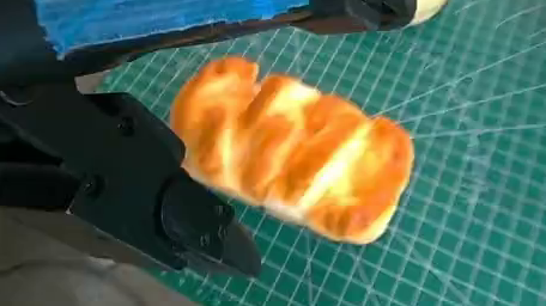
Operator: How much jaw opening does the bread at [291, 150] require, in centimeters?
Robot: 5.5 cm.
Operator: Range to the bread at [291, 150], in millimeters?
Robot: 195 mm.
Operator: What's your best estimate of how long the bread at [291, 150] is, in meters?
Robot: 0.105 m.
